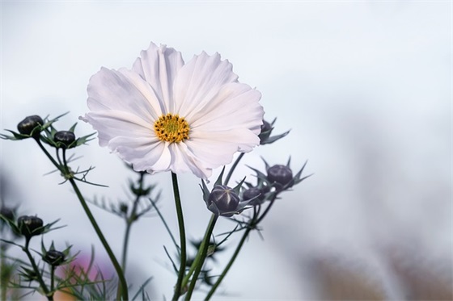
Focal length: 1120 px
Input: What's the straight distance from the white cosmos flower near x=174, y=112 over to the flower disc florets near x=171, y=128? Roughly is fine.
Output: 0.01 metres.
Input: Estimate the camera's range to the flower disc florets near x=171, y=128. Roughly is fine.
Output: 0.46 metres.
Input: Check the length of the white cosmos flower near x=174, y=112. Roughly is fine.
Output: 0.07 metres.
